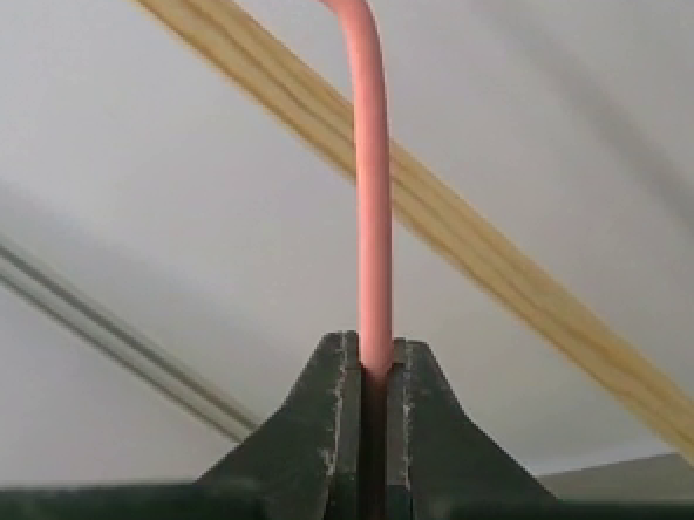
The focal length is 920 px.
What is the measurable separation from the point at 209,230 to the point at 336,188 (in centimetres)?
14.1

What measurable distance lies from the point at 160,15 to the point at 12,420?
0.602 m

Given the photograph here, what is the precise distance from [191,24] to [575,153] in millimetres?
274

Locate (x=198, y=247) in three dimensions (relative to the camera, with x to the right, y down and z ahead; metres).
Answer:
(-0.120, -0.011, 0.757)

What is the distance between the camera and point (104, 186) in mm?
737

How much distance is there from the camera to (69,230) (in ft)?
2.648

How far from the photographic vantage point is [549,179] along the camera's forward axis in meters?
0.557

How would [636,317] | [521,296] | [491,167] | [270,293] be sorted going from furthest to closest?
[270,293]
[636,317]
[491,167]
[521,296]

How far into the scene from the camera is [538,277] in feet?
1.329

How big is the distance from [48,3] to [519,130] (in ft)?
1.027

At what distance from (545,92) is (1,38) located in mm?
378

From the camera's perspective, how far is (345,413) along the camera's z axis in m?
0.112

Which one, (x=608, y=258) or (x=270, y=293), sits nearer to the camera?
(x=608, y=258)

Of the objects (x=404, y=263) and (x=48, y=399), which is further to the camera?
(x=48, y=399)

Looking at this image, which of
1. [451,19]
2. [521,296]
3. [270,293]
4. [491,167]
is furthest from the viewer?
[270,293]

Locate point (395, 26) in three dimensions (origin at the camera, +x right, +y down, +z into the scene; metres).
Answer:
(0.027, -0.130, 0.510)

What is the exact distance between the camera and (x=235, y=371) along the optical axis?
35.60 inches

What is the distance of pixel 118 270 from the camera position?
0.832 meters

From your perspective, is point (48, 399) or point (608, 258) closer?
point (608, 258)

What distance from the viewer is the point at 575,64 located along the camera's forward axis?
0.485 metres

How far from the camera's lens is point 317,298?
75.3 cm

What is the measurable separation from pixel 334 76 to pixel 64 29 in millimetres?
190

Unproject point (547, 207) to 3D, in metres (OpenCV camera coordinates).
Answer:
(0.127, -0.034, 0.575)
